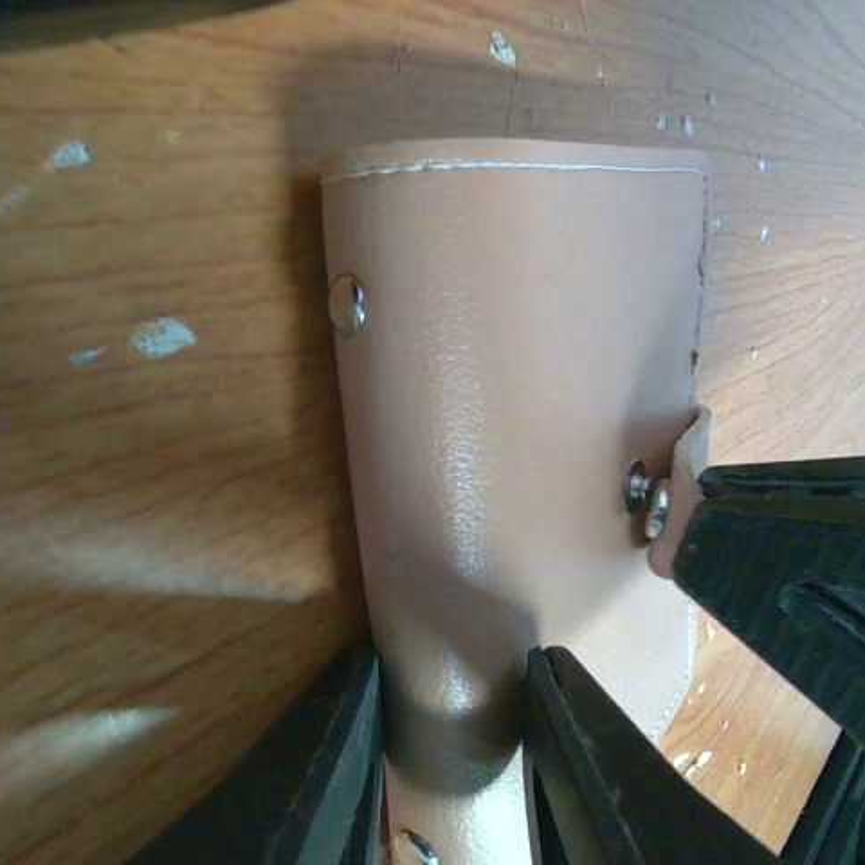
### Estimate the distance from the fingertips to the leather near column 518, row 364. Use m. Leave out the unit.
0.045

